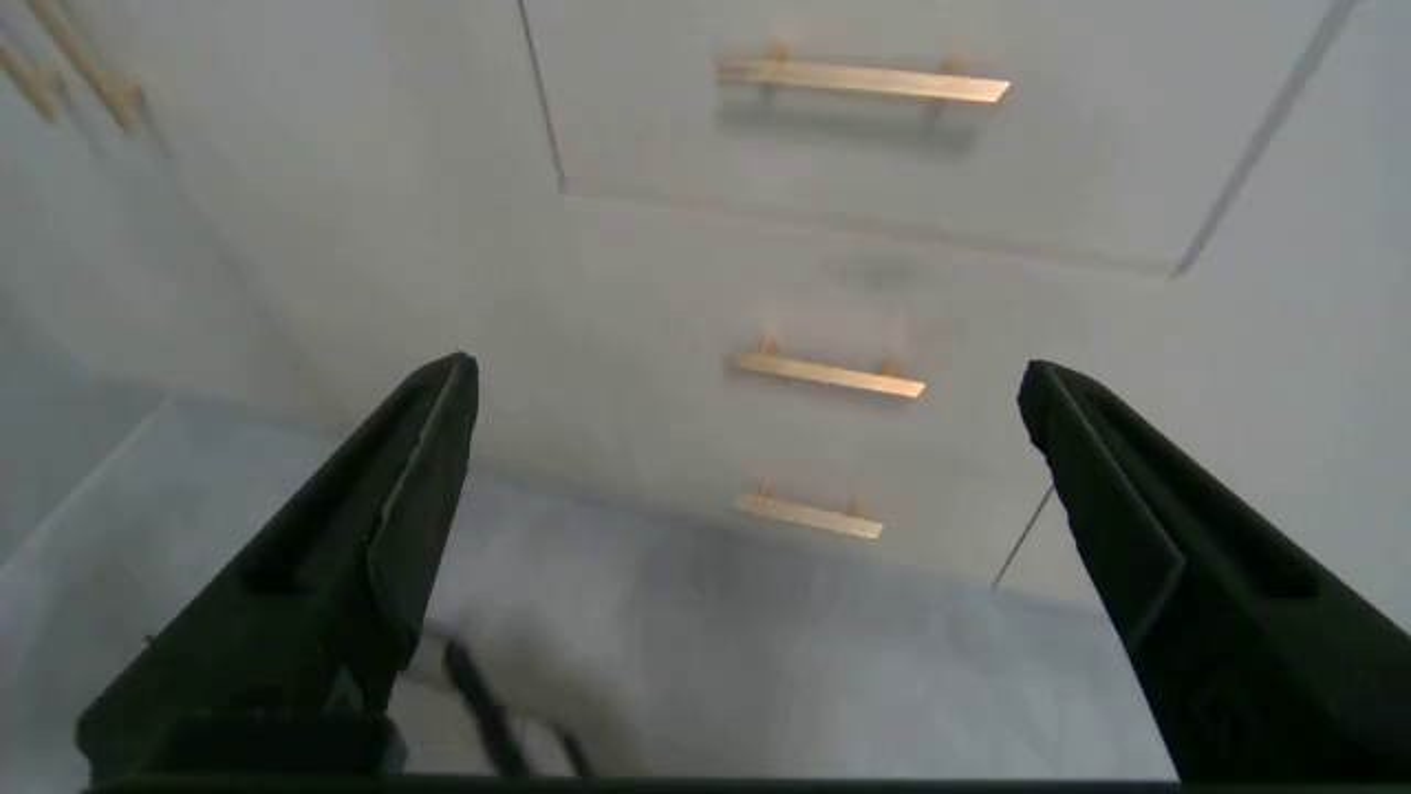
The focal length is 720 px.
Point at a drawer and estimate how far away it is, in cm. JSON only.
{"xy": [1074, 173], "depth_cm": 36.4}
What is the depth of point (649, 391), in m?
0.630
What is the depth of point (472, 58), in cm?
41.8
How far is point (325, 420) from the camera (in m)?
0.932
